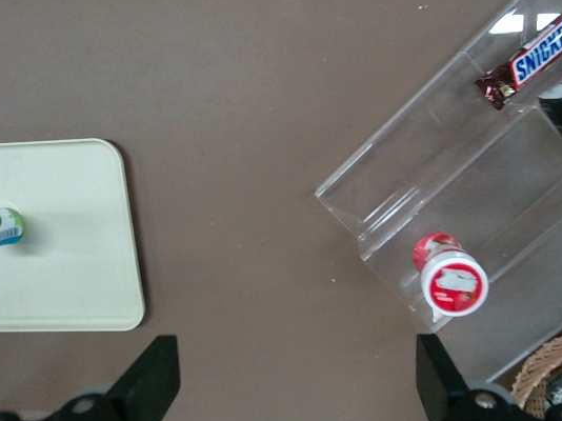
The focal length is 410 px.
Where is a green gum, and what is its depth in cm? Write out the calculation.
Position in the image: (2, 227)
Edge pixels: (3, 207), (3, 245)
Size in pixels = 245 − 207 = 38 px
Actual size ≈ 5.0 cm
Depth = focal length × actual size / size in pixels = 410 × 5.0 / 38 = 53.9 cm
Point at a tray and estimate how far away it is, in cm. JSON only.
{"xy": [73, 261], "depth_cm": 55.5}
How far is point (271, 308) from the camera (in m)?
0.55
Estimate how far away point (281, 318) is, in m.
0.55
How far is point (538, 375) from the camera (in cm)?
48.0
